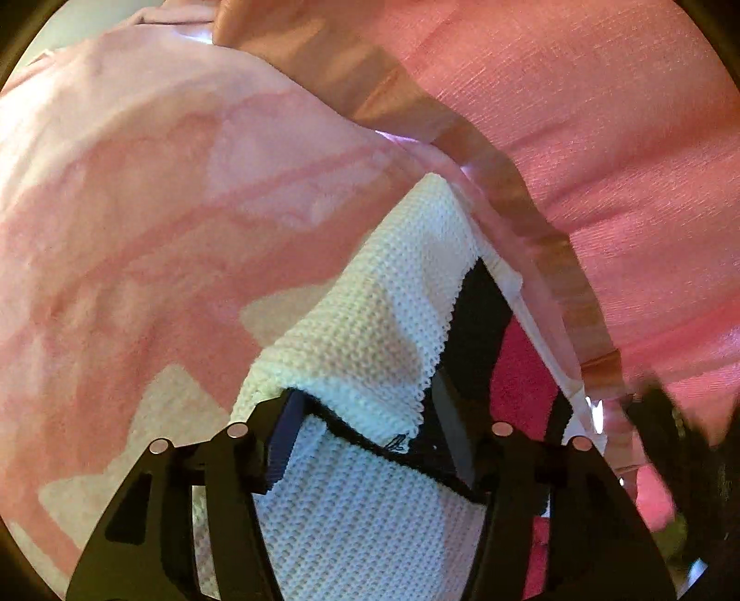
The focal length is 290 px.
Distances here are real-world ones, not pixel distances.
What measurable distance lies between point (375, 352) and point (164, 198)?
151 millimetres

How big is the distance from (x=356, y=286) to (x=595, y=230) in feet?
0.744

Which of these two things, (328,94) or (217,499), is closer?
(217,499)

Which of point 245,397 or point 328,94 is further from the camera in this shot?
point 328,94

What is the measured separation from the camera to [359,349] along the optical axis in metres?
0.107

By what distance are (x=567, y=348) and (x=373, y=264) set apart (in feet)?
1.079

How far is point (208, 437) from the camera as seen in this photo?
4.34 inches

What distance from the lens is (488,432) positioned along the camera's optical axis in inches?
2.91

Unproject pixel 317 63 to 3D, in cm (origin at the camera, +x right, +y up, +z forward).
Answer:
(-4.0, 18.1, 15.4)

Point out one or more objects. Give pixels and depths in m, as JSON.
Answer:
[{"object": "pink curtain", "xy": [578, 139], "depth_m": 0.137}, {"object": "small knitted sweater", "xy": [370, 333], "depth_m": 0.112}, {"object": "pink patterned sheet", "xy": [139, 208], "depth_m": 0.117}]

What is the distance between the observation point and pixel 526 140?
0.161m

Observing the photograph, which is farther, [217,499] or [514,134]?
[514,134]

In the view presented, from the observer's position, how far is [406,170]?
8.96 inches

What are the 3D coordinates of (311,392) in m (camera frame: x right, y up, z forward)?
(-0.021, -0.032, 0.096)

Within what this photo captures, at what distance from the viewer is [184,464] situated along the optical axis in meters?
0.063

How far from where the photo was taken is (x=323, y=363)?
0.097 metres

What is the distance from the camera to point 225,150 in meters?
0.160

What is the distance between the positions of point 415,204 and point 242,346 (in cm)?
12.7
